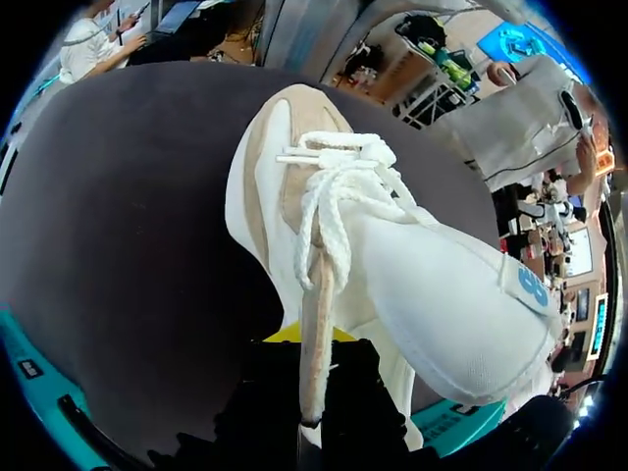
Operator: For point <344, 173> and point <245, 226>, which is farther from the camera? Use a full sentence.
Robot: Ranking point <344, 173> and point <245, 226> by depth, the farther comes out as point <245, 226>.
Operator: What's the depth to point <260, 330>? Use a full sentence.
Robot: The camera's distance to point <260, 330> comes out to 21.8 centimetres.
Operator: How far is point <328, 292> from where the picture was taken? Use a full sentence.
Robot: From where the picture was taken, point <328, 292> is about 7.7 centimetres away.
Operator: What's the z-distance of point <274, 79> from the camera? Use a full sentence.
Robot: Looking through the camera, point <274, 79> is about 31.2 centimetres away.
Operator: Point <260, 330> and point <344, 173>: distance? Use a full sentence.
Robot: In the real scene, point <260, 330> and point <344, 173> are separated by 20.0 centimetres, point to point.
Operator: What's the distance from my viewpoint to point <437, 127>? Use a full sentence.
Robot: Measured from the camera, point <437, 127> is 64.8 centimetres away.
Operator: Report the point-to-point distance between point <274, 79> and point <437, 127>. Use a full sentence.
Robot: Point <437, 127> lies at a distance from point <274, 79> of about 69.7 centimetres.
